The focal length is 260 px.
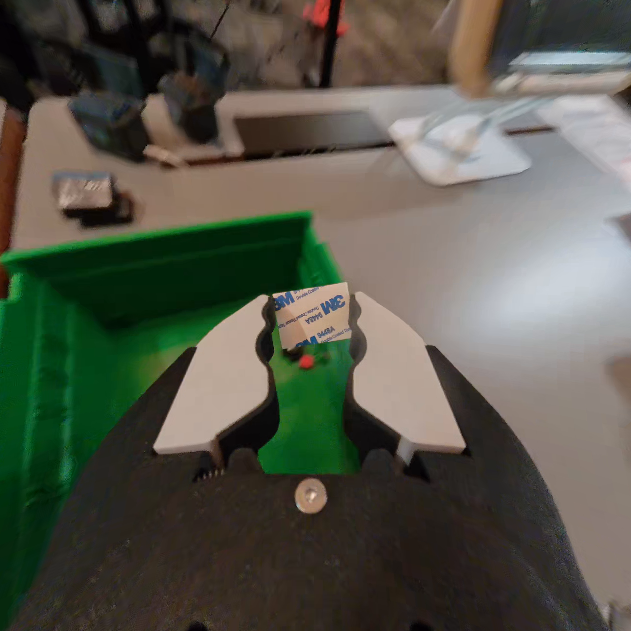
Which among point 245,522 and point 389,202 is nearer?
point 245,522

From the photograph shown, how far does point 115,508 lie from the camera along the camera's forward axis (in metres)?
0.052

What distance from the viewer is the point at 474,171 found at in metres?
0.452

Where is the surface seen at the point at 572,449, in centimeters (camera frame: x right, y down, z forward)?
(26.2, 13.7, 27.1)

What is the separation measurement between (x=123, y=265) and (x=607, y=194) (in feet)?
2.478

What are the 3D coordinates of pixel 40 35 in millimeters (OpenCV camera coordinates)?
(-1772, -1803, 1706)

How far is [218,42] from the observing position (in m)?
1.992

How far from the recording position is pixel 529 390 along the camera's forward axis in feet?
0.963

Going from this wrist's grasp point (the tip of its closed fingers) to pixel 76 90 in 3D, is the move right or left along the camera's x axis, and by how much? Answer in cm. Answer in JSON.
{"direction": "left", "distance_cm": 130.9}

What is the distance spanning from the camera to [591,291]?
1.219 feet

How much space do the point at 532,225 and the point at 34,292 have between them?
1.958 ft

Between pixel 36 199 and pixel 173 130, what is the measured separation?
8.00 inches

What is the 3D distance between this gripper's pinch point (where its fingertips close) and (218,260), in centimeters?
12.9

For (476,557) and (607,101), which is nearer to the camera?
(476,557)

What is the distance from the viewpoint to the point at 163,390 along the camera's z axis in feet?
0.250

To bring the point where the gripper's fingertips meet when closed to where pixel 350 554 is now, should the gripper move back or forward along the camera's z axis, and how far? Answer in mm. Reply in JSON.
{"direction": "back", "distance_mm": 101}

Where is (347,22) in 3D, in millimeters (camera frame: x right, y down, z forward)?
(296, -2739, 2475)

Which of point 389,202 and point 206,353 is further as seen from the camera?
point 389,202

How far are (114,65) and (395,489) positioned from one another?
49.3 cm

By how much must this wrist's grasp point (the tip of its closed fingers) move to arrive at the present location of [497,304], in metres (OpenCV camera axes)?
(0.235, -0.004, 0.196)

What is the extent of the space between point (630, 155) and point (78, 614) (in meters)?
0.941

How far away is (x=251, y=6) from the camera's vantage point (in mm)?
2345

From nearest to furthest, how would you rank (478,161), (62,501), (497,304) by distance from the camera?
(62,501)
(497,304)
(478,161)

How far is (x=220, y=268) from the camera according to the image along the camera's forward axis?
24.3cm

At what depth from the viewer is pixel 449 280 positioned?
0.347 meters

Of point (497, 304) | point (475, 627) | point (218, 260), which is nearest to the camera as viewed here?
point (475, 627)
